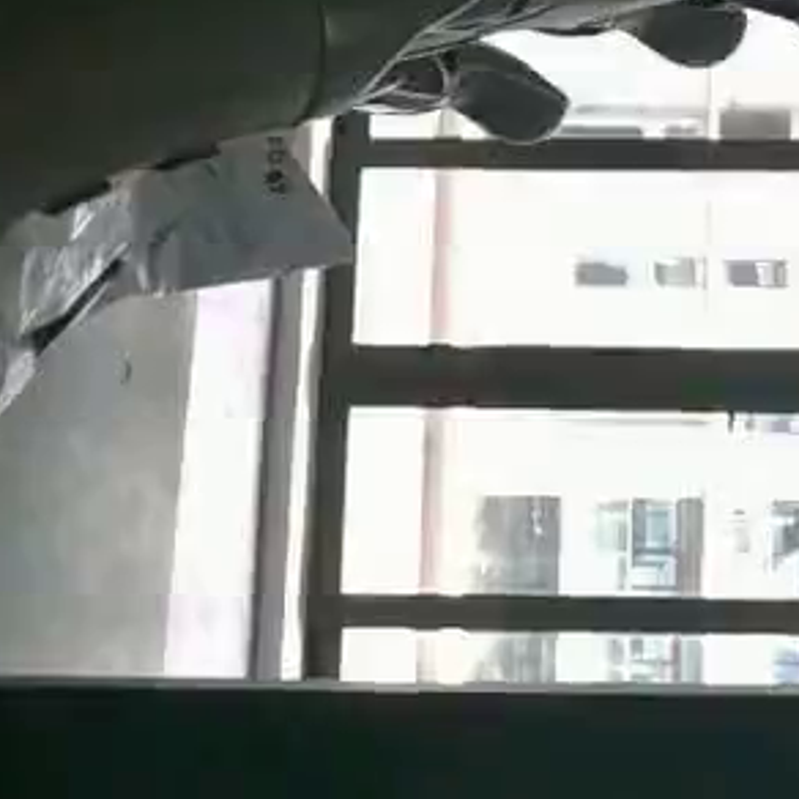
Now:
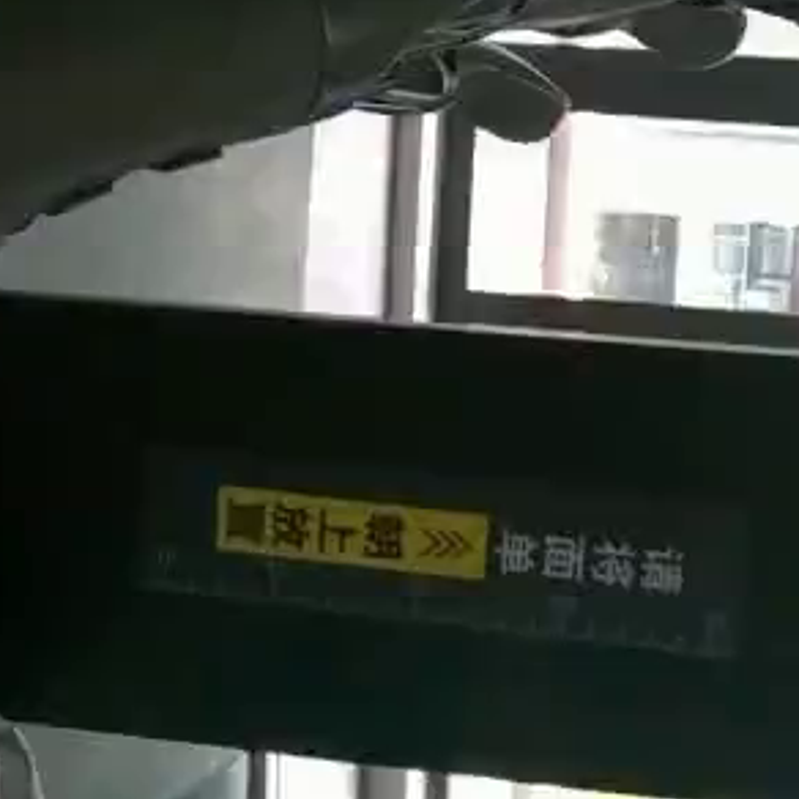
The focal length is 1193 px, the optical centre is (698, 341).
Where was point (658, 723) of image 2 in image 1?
out of view
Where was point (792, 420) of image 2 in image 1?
[633, 754]
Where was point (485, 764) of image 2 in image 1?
out of view
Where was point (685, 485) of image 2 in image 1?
out of view
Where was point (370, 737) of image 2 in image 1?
out of view
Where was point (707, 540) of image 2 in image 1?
out of view
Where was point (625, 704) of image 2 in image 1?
out of view
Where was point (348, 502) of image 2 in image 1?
out of view
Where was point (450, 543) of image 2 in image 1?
out of view
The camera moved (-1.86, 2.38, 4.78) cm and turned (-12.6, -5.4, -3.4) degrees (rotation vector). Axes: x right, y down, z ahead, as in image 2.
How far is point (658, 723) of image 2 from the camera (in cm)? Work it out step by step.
Same point in image 1: out of view, so can't triangulate
Depth ≈ 39.7 cm
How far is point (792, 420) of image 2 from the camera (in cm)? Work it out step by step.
Same point in image 1: (633, 754)
Lens distortion: small
With the camera's turn undone = (633, 754) rotated by (12.6, 5.4, 3.4) degrees = (731, 475)
Disparity in x = 731 − 792 = -61 px
Pixels from centre = 731 − 698 = 33 px
Depth = (focal length × move right − pixels from centre × move ahead) ÷ disparity = (1193 × (-1.86) − 33 × 4.78) ÷ (-61) = (-2218.98 − 157.74) ÷ (-61) = -2376.72 ÷ (-61) = 39.0 cm
